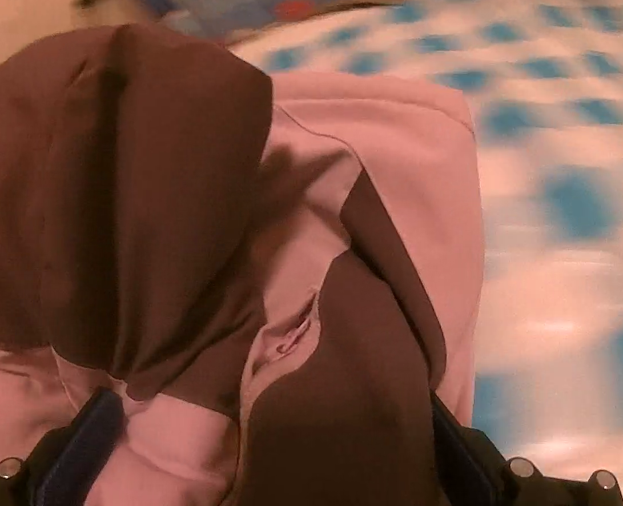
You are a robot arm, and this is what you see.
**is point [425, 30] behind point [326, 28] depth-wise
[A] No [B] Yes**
[A]

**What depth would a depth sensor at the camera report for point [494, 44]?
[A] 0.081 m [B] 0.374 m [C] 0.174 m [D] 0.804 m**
[B]

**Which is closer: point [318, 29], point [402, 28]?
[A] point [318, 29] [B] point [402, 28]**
[B]

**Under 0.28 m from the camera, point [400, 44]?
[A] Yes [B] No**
[B]

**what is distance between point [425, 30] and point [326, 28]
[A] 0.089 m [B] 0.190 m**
[B]

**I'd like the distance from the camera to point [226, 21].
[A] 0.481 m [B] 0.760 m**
[B]

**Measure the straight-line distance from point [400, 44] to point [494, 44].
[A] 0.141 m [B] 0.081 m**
[A]

